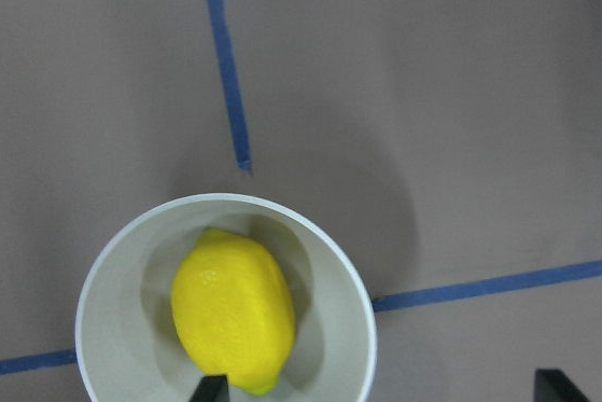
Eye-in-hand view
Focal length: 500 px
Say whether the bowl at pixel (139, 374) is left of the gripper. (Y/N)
Y
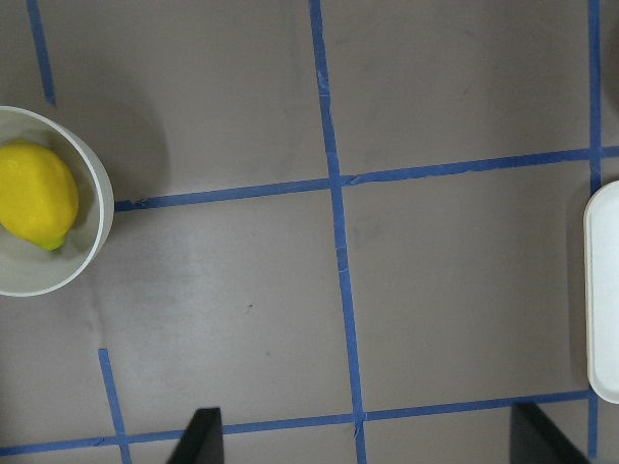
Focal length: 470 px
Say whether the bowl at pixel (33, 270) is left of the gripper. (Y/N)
Y
